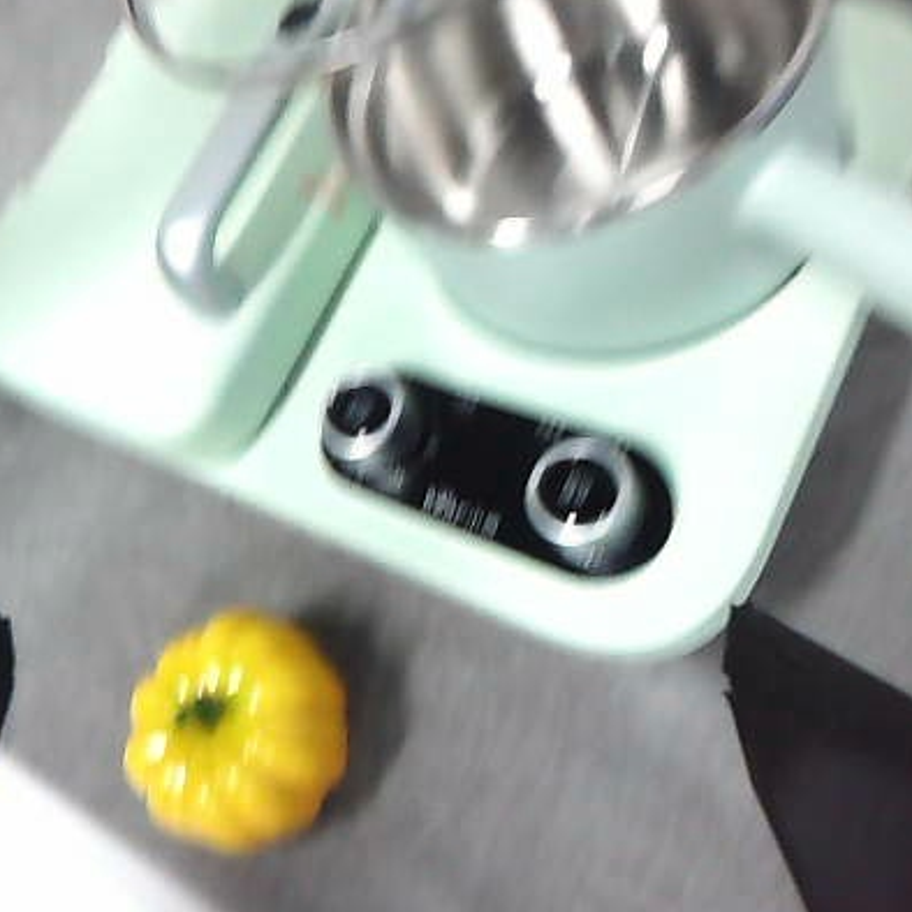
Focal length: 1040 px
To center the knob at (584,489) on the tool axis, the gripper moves 2.6 inches to the right and 2.8 inches down.
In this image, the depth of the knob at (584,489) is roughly 12.7 inches.
